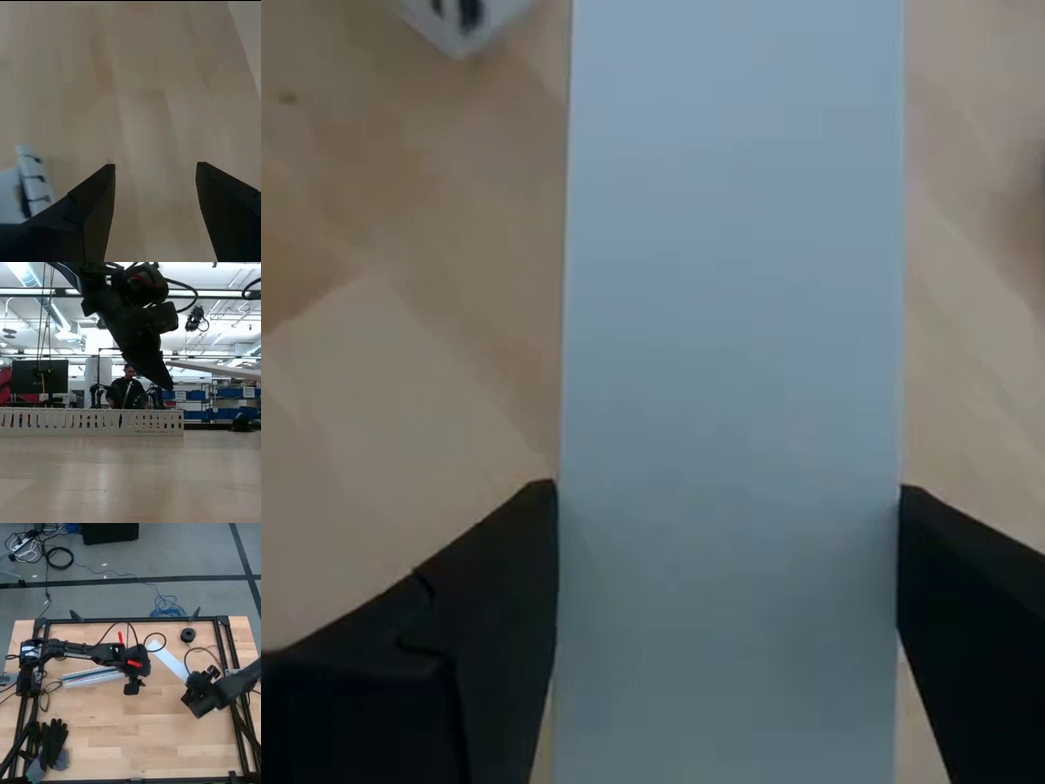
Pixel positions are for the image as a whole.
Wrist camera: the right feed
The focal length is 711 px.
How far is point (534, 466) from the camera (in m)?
0.205
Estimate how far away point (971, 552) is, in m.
0.080
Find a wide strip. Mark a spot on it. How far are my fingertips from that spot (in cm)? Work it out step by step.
Where the fingertips would meet: at (720, 515), depth ≈ 10.9 cm
Wide strip: at (736, 327), depth ≈ 10.2 cm
Forward = object depth − fingertip depth = 10.2 − 10.9 = -0.7 cm
Right of the fingertips ≈ 0.2 cm
Down from the fingertips ≈ -2.8 cm
Total distance = √(forward² + right² + down²) = √((-0.7)² + 0.2² + (-2.8)²) = 2.9 cm
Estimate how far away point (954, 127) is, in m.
0.290
